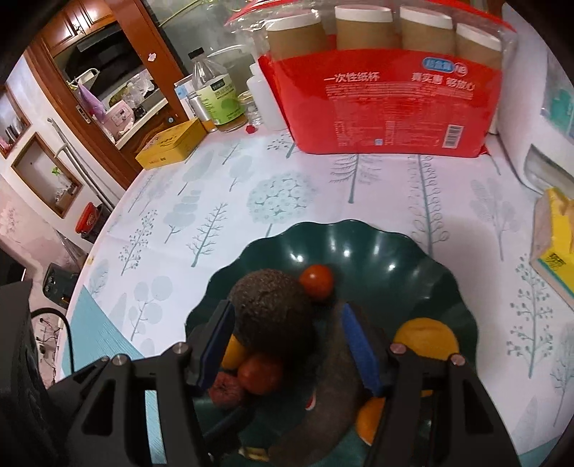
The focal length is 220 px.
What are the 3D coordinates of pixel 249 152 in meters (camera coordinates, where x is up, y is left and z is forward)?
(0.153, 0.063, 0.329)

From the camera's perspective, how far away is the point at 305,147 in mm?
275

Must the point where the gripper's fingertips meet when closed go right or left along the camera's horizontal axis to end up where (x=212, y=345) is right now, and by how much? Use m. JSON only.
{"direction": "left", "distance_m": 0.033}

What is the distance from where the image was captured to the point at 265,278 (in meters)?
0.139

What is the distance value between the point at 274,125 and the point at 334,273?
0.285m

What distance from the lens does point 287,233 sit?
193 mm

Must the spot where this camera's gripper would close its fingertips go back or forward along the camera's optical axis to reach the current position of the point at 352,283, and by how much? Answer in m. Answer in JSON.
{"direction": "forward", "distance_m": 0.045}

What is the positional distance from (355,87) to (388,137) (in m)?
0.080

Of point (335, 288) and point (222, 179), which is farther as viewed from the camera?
point (222, 179)

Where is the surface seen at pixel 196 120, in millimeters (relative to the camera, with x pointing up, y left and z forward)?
(279, 202, 395)

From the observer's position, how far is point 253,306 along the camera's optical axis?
130 millimetres

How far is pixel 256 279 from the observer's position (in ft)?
0.456

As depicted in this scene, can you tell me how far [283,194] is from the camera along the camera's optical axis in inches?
10.12

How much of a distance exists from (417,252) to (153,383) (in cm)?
18.5

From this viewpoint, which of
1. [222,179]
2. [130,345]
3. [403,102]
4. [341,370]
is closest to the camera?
[341,370]

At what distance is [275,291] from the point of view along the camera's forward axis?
132 millimetres

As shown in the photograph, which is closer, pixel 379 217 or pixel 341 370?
pixel 341 370

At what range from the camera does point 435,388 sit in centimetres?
6.1

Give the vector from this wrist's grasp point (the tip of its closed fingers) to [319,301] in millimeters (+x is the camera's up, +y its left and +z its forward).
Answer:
(-7, -24, 43)

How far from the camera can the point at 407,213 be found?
198 mm

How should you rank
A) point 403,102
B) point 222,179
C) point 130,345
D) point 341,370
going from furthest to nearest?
point 222,179, point 130,345, point 403,102, point 341,370

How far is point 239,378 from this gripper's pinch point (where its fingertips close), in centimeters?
7.4

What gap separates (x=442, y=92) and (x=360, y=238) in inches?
7.19

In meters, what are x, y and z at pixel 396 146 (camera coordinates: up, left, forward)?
(0.126, -0.135, 0.228)

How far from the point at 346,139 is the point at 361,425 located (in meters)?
0.283

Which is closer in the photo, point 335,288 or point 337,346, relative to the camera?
point 337,346

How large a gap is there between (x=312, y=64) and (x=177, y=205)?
27.8 cm
